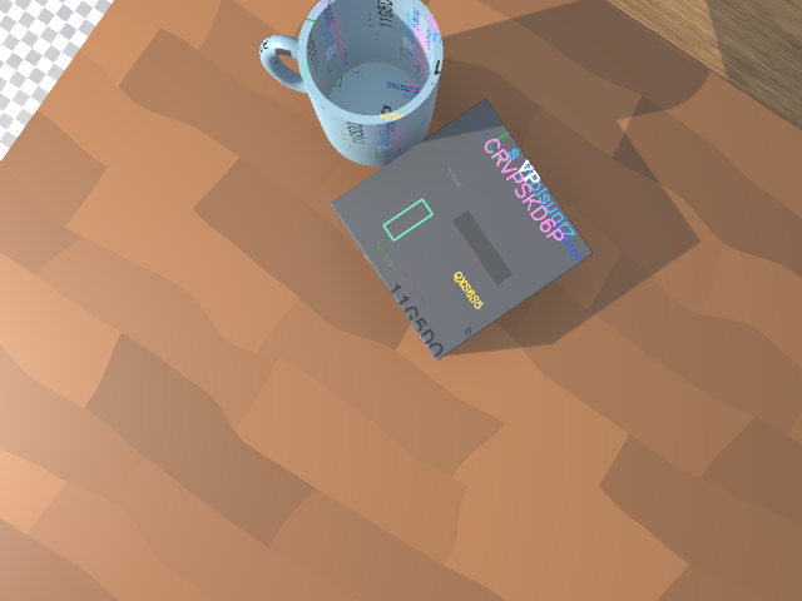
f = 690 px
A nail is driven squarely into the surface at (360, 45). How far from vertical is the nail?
89 degrees
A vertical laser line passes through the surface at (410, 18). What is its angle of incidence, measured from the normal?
90 degrees
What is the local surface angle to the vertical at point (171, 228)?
90 degrees
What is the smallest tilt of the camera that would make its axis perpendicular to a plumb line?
88 degrees
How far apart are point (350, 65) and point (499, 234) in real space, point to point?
143 mm
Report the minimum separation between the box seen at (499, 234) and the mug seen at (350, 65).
4 mm
